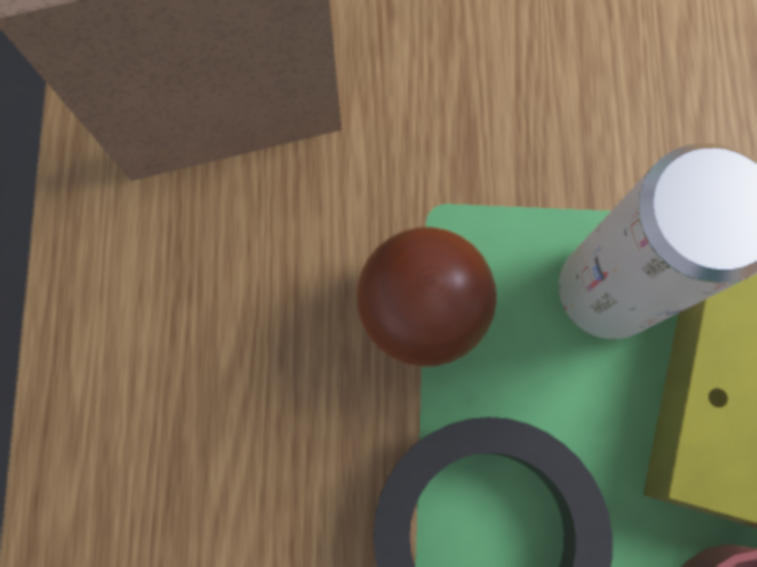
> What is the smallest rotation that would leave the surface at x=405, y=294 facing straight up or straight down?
about 22°
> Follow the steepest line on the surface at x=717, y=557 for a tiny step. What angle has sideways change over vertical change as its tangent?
about 1°
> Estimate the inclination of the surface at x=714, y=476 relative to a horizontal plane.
about 0°
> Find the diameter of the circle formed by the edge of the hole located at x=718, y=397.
about 1 centimetre
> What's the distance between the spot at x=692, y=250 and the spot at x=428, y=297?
about 11 centimetres
